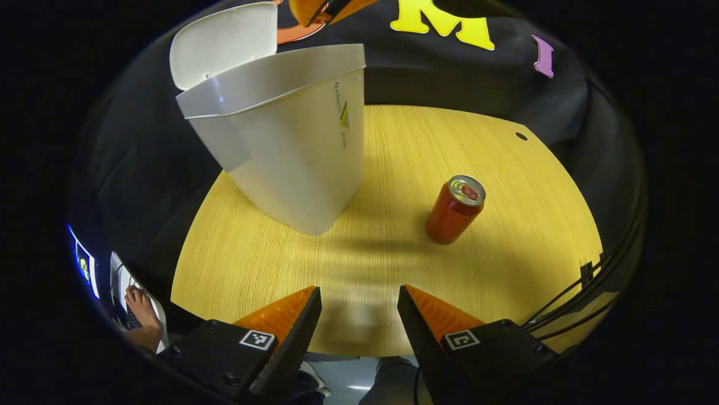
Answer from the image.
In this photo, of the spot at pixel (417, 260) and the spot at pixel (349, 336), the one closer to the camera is the spot at pixel (349, 336).
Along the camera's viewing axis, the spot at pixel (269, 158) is 16.6 centimeters out.
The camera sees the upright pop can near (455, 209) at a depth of 20.8 centimeters.
